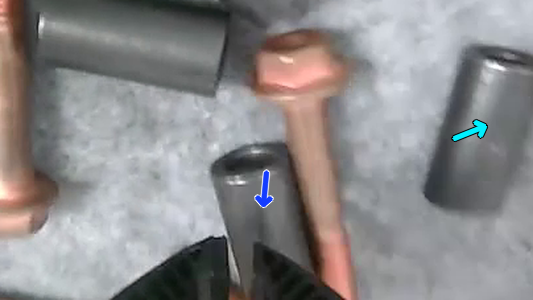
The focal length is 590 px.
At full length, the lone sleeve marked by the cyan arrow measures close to 3.7 cm.
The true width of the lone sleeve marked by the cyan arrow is 1.8 cm.
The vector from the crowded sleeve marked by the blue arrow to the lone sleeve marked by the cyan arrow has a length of 5.0 cm.
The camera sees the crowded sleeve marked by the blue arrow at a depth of 13.0 cm.
